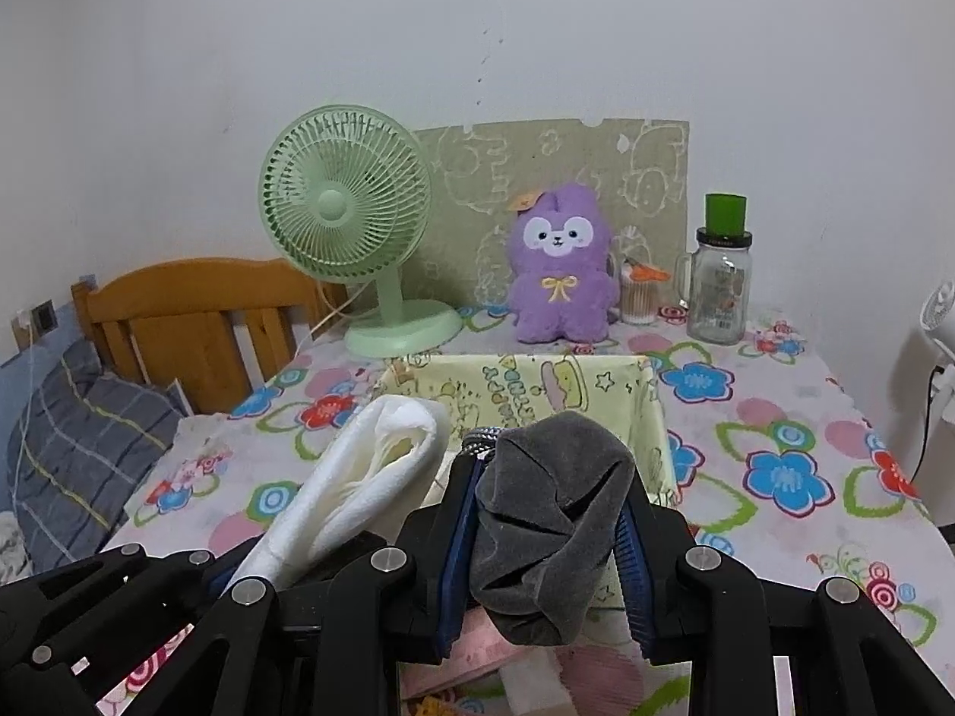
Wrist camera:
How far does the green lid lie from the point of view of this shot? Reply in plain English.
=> Roughly 51.2 centimeters from the viewpoint.
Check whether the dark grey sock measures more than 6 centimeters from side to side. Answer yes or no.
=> No
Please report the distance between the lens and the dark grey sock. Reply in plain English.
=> I'd estimate 9.5 centimeters.
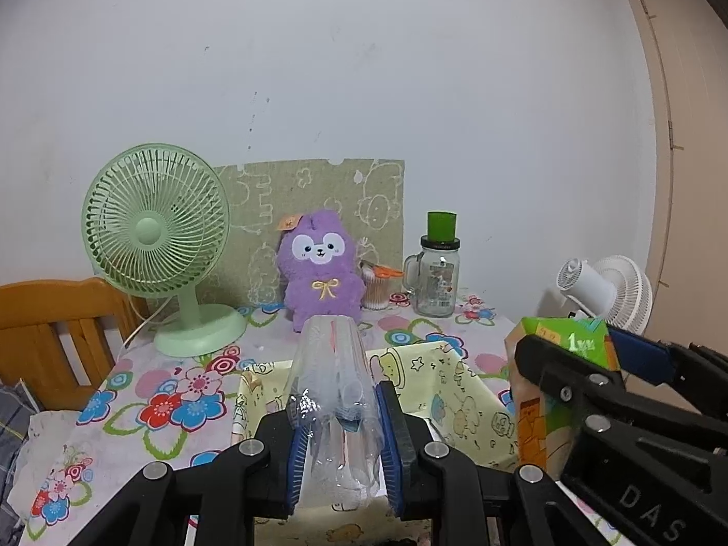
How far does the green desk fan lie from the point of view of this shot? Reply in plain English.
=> Roughly 33.6 centimeters from the viewpoint.
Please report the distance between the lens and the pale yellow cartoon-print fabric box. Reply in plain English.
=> I'd estimate 30.6 centimeters.
